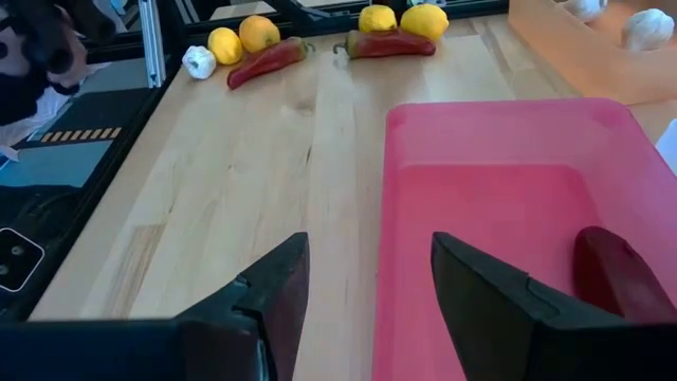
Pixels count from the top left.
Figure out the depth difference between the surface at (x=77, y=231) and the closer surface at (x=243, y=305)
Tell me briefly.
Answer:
Looks like 28.3 cm.
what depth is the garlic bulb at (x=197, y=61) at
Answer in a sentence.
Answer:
That's 49.7 cm.
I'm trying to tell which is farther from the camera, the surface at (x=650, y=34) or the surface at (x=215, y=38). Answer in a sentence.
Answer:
It would be the surface at (x=215, y=38).
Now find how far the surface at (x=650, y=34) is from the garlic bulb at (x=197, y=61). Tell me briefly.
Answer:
Around 56.8 cm.
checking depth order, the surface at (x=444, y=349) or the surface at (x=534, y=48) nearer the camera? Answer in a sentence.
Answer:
The surface at (x=444, y=349) sits closer.
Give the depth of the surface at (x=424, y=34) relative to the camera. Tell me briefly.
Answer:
Roughly 48.1 cm from the viewpoint.
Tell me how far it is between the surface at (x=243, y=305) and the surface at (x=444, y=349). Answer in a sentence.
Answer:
The distance is about 20.8 cm.
